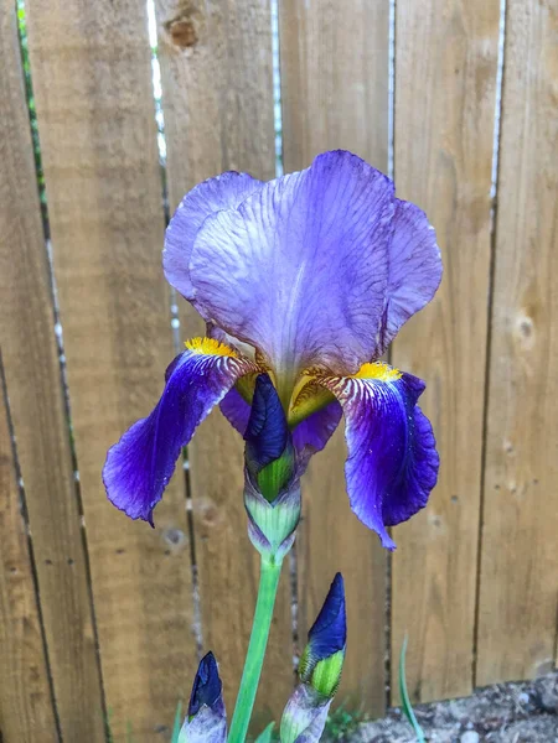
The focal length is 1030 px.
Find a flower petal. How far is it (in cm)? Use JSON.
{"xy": [301, 265], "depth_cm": 36.2}
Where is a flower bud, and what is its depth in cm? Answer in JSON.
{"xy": [269, 473], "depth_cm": 37.2}
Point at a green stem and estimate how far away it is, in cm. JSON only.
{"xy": [256, 649], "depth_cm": 38.4}
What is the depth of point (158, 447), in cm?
37.5
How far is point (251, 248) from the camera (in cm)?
36.3
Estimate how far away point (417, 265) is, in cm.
39.1
